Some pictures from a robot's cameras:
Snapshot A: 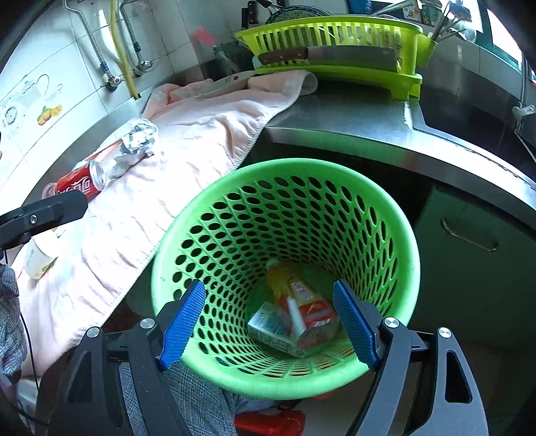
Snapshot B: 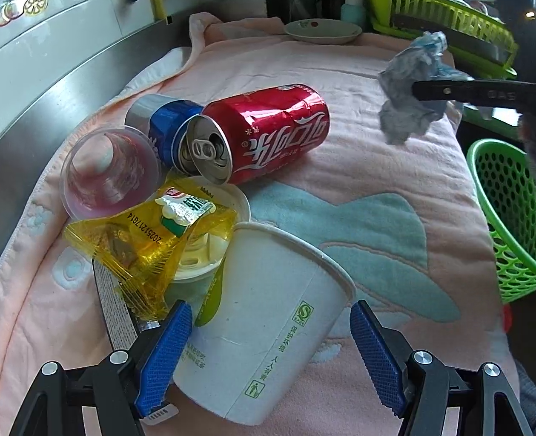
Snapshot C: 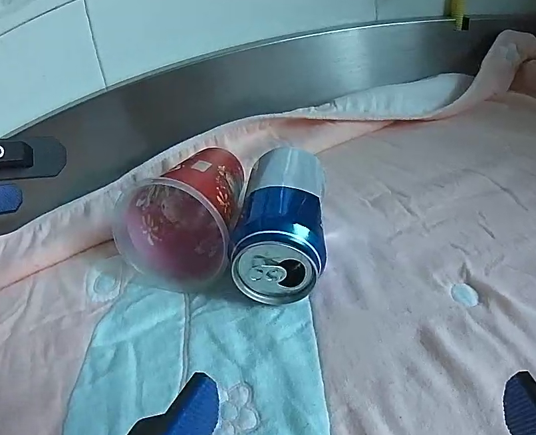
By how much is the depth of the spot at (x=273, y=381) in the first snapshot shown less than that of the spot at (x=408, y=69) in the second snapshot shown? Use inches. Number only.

2.4

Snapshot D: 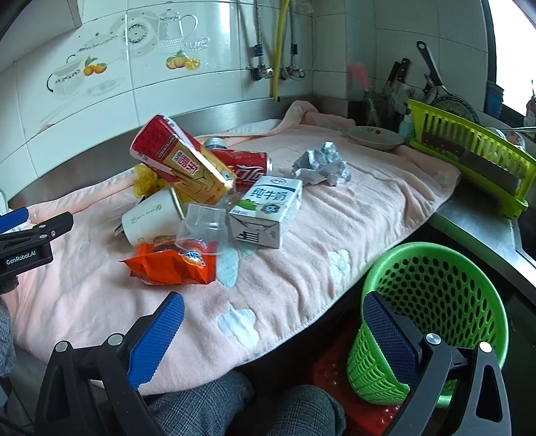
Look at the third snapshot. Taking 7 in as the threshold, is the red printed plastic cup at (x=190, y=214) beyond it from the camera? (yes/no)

yes

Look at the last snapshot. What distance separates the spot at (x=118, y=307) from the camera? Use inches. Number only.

7.5

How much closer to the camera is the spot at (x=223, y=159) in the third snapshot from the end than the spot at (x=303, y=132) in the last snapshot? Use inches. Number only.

19.3

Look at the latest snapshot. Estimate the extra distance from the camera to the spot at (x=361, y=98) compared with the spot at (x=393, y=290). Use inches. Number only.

13.3

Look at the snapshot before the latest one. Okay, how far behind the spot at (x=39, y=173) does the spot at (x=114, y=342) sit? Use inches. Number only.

4.1

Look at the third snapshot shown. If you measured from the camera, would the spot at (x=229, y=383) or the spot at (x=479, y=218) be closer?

spot at (x=229, y=383)

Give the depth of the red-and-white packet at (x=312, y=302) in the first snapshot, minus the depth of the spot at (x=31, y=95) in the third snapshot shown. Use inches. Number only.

-4.5

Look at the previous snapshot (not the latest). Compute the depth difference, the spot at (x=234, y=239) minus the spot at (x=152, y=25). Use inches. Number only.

-5.1

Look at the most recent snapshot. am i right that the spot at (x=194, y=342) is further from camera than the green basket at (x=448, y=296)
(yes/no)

no

